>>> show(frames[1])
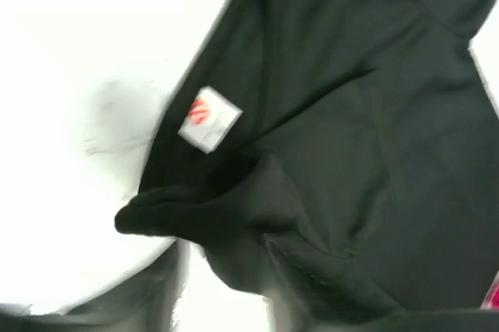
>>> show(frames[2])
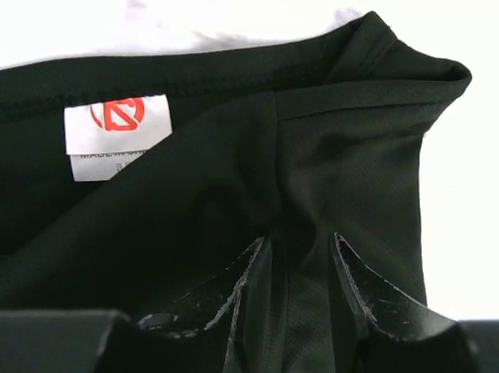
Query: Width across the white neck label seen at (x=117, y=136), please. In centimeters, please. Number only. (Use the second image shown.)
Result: 2.2
